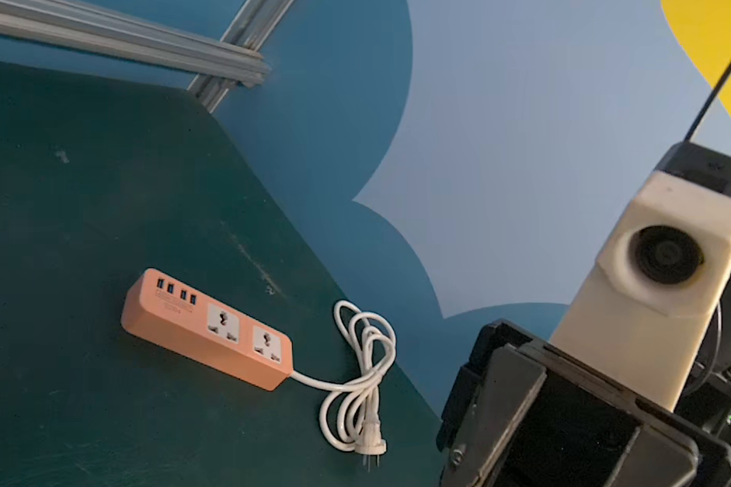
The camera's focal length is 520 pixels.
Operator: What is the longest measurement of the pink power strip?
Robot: 15.5 cm
